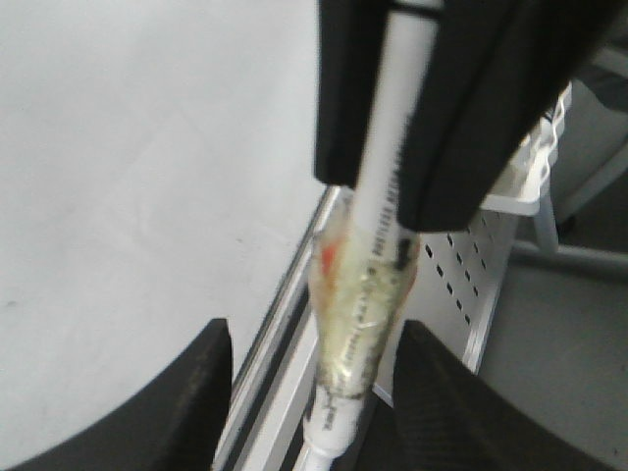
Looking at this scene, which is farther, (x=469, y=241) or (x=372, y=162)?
(x=469, y=241)

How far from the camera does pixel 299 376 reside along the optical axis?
0.318 m

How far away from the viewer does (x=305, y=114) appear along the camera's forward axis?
29.3 cm

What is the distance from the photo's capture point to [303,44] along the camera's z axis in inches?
11.23

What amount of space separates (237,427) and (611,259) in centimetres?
87.9

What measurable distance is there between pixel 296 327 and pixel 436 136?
9.88 inches

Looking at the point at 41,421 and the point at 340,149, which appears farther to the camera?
the point at 41,421

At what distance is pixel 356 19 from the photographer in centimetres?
8.4

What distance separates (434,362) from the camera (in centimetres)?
9.2

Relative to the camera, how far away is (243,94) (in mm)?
250

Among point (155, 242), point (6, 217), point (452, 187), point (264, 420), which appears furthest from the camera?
point (264, 420)

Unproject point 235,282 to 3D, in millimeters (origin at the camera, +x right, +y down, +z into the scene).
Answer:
(-42, 36, 261)

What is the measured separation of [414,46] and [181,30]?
161mm

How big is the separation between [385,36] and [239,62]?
0.566 feet

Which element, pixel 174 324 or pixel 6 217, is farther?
pixel 174 324

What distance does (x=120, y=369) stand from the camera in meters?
0.210

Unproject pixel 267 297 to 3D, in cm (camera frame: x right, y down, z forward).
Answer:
(-2.8, 4.8, 28.4)

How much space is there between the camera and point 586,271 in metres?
0.954

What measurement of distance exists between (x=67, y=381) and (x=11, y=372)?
0.022 m

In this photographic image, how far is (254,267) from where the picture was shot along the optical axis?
10.69 inches

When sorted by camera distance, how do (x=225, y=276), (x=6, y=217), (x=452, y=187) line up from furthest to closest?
1. (x=225, y=276)
2. (x=6, y=217)
3. (x=452, y=187)

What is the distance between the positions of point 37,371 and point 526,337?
3.026ft

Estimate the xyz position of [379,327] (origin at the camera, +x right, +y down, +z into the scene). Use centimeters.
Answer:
(1.4, 2.4, 10.5)
